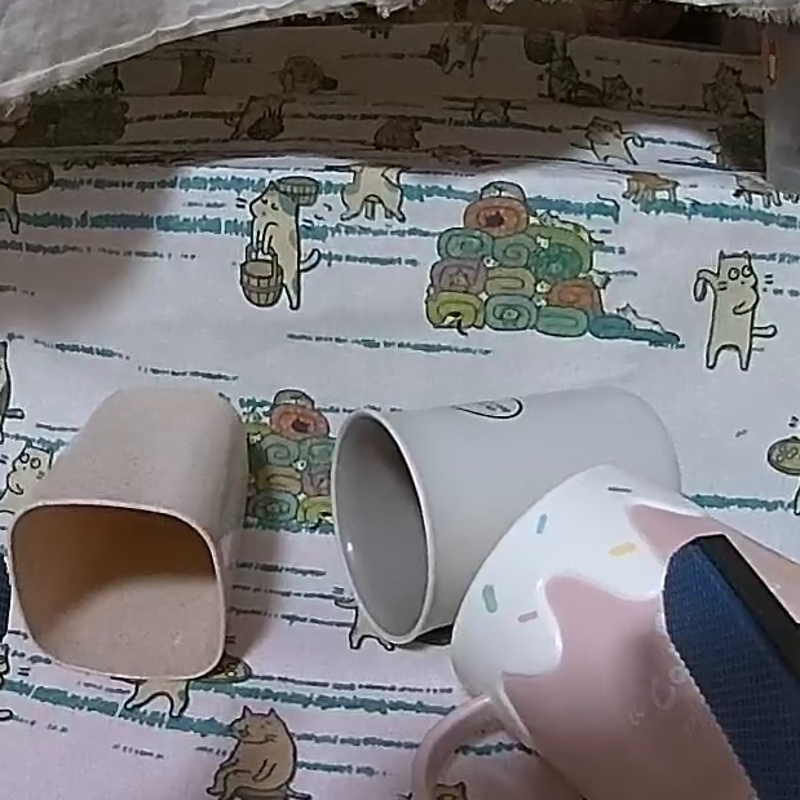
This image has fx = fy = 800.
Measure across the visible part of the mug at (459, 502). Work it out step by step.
Real size ≈ 13.3 cm
Edges: (338, 539), (671, 439)
Size in the image = √((671 − 338)² + (539 − 439)²) = 348 px
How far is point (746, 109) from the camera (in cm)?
43.2
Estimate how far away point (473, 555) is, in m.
0.23
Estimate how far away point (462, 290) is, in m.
0.33
